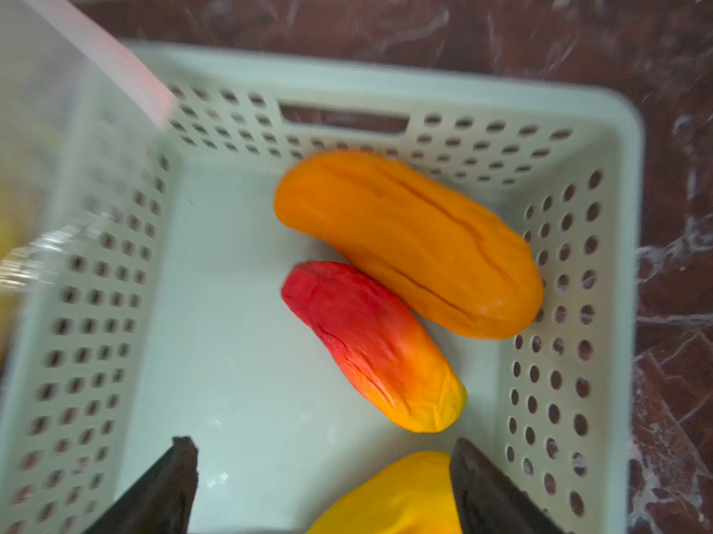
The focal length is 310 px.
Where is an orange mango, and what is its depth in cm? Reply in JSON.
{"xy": [409, 242], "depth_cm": 15.5}
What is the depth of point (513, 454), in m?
0.17
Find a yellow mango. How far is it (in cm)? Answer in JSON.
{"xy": [399, 502], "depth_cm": 15.2}
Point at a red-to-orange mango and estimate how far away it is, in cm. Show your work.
Location: (370, 345)
Edge pixels: (310, 261), (446, 427)
Apparent size = √((446 - 310)² + (427 - 261)²) = 215 px
True size ≈ 11.3 cm
Depth = focal length × true size / apparent size = 310 × 11.3 / 215 = 16.3 cm
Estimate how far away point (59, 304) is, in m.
0.15
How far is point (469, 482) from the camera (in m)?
0.08
